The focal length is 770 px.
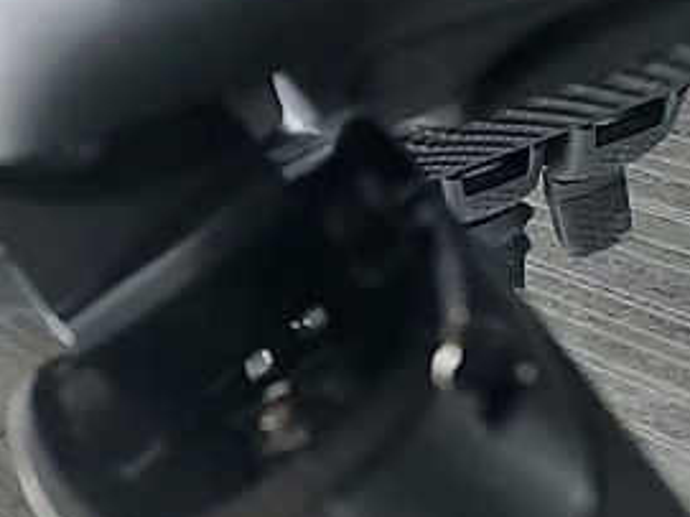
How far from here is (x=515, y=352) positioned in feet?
0.212

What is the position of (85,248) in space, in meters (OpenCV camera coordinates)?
(-0.023, -0.001, 0.067)

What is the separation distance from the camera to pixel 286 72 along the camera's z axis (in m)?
0.065

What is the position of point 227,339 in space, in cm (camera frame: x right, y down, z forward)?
(-1.1, 0.8, 7.1)

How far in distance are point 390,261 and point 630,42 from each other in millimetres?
35

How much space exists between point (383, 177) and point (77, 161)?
0.028 metres

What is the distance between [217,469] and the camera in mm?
67

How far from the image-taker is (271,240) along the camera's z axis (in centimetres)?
7.0

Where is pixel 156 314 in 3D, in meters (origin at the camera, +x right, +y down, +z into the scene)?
(-0.017, 0.005, 0.069)

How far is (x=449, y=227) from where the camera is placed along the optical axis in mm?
68

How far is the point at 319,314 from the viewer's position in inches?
2.75

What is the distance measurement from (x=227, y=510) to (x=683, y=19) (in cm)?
6.3

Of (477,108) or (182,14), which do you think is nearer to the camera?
(182,14)

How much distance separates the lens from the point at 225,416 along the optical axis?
0.229 feet

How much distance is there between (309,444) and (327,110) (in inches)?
1.16

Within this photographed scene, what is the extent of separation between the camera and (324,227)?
0.071m

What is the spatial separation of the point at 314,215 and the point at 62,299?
0.024 m

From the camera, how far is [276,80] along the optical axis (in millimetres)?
65
